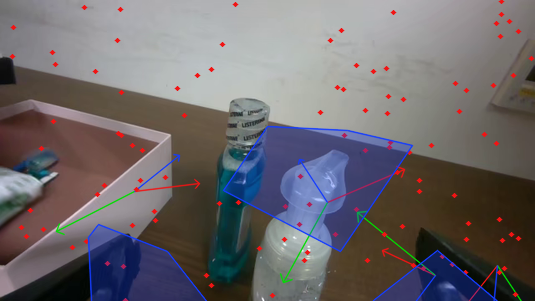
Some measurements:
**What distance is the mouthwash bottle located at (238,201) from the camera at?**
0.211m

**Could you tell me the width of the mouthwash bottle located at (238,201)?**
0.032m

